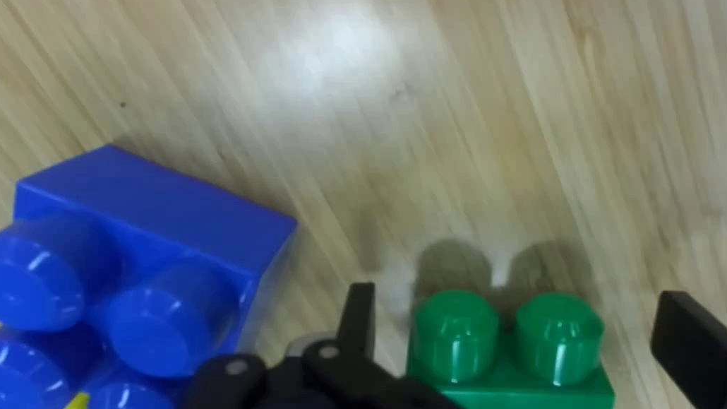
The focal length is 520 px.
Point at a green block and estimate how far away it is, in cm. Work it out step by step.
Location: (533, 374)
Endpoints: (408, 354), (597, 359)
Span in pixels = √((597 − 408)² + (359 − 354)²) = 189 px
Real span ≈ 5.6 cm
Depth = focal length × real span / span in pixels = 520 × 5.6 / 189 = 15.4 cm
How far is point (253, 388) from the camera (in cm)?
10.1
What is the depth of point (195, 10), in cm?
14.3
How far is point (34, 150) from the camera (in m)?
0.16
